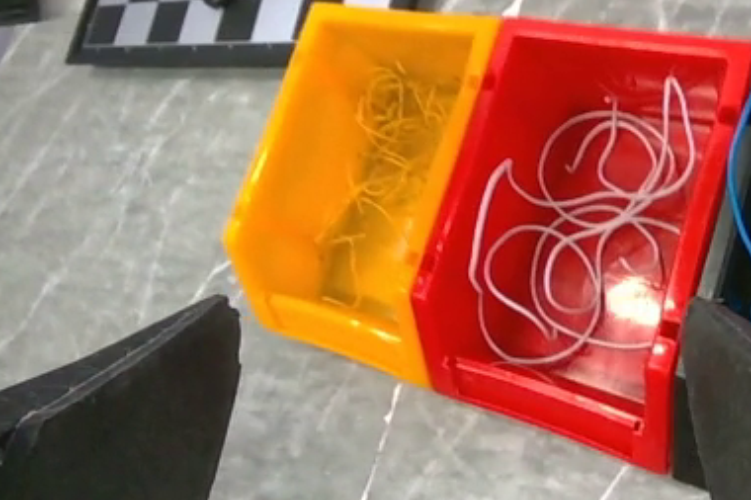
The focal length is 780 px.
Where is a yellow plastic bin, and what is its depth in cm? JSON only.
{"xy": [334, 216], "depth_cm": 46.1}
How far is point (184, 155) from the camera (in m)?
0.553
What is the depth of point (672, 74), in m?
0.342
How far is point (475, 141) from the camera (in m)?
0.358
